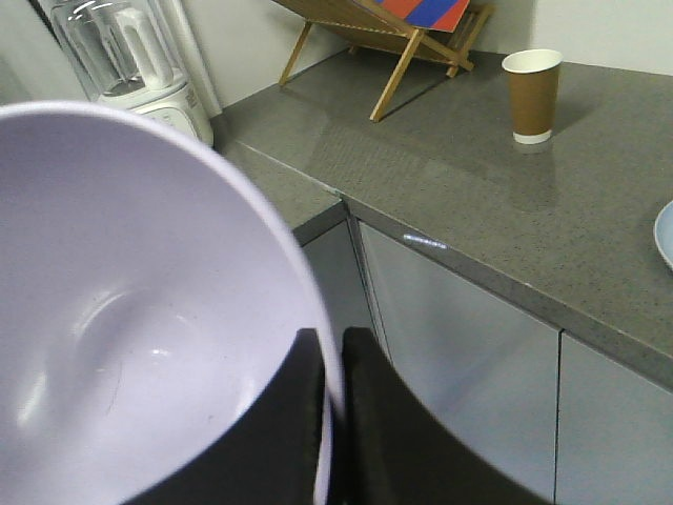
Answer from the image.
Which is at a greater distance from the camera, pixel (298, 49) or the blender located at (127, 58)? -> Pixel (298, 49)
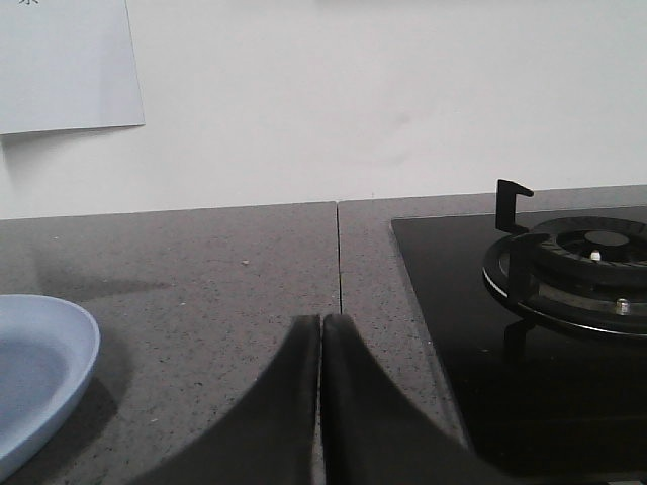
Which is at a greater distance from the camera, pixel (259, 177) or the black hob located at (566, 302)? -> Pixel (259, 177)
